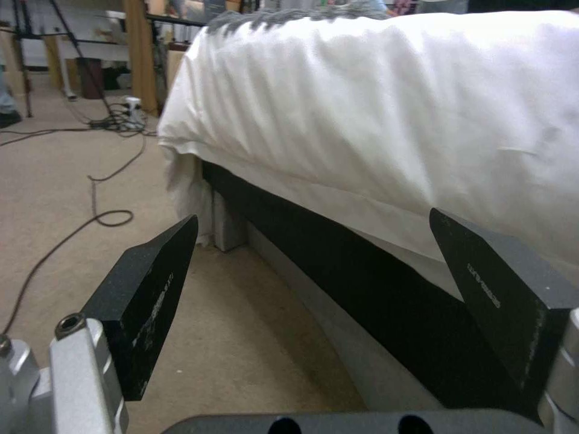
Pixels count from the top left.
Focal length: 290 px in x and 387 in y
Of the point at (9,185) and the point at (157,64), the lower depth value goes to the point at (9,185).
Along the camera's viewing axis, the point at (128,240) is 101.5 cm out.
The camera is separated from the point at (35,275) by 83.9 cm.
